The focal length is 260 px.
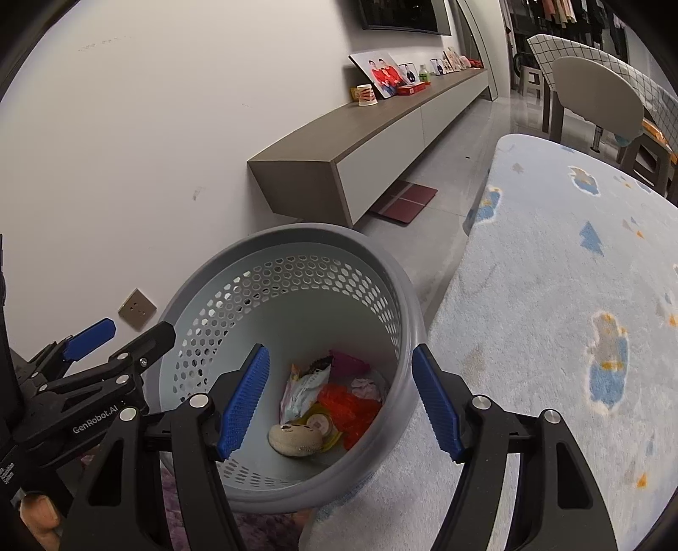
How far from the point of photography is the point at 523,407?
0.410 ft

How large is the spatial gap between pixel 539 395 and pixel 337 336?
0.284 metres

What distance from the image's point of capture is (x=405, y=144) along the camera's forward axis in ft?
2.446

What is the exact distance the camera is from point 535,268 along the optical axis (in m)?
0.183

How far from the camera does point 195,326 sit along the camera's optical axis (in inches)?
10.63

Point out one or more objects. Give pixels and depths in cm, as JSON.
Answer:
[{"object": "bin", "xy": [297, 237], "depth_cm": 26.7}]

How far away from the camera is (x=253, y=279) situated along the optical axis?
0.303 meters

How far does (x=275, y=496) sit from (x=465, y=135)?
1857 millimetres

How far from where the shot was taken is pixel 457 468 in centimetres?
11.6

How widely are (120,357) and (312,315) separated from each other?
27.0cm

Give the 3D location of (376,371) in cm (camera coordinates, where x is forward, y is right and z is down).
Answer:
(38.3, 5.5, 12.5)

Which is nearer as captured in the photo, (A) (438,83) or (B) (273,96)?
(B) (273,96)

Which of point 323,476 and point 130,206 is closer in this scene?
point 323,476

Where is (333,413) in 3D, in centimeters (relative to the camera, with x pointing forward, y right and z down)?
(32.7, -1.0, 16.9)

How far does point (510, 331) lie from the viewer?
6.27 inches

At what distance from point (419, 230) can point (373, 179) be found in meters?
0.291

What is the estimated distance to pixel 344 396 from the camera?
0.332 m
